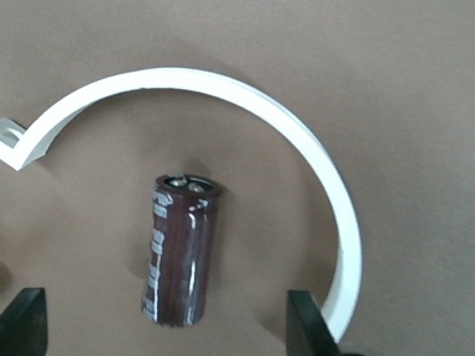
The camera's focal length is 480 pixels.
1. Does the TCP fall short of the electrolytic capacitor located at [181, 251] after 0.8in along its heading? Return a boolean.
True
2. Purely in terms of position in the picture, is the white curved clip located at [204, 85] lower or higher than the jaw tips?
Higher
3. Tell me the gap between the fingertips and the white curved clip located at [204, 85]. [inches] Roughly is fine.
3in
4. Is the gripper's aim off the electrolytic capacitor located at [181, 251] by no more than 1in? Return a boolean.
True
